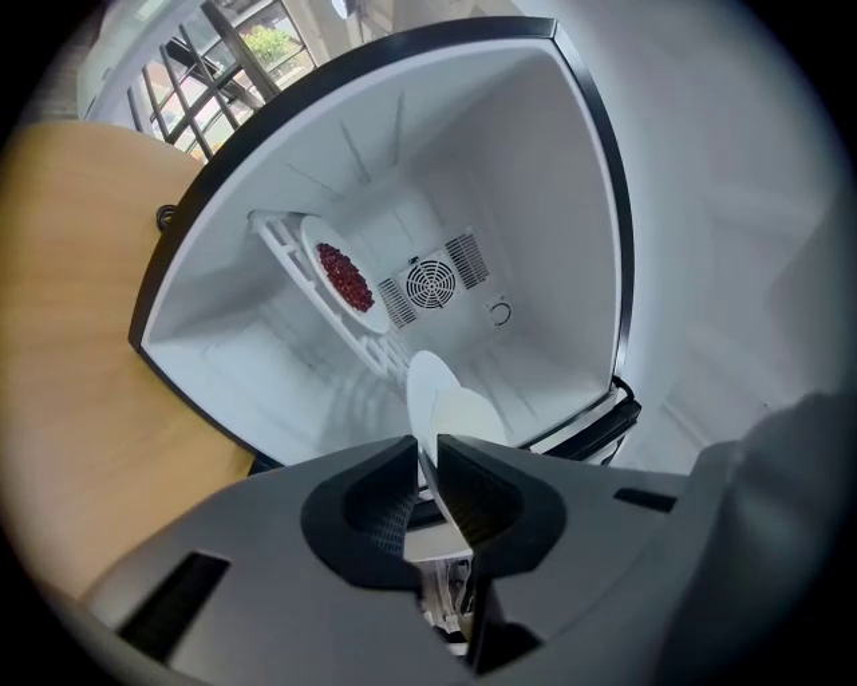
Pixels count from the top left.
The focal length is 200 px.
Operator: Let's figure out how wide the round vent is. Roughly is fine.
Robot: 8 cm
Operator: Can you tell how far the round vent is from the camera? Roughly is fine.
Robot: 32 cm
